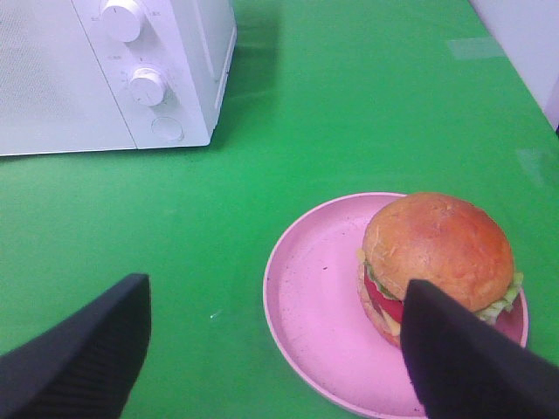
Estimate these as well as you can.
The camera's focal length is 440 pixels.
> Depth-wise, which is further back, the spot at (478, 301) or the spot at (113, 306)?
The spot at (478, 301)
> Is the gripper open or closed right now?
Open
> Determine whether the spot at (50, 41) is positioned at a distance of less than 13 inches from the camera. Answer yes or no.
No
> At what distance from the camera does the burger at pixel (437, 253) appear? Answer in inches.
Approx. 10.8 inches
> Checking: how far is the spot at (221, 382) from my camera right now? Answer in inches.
Approx. 13.7 inches
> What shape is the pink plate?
Round
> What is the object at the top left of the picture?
It is a white box-like object with round knobs on its side.
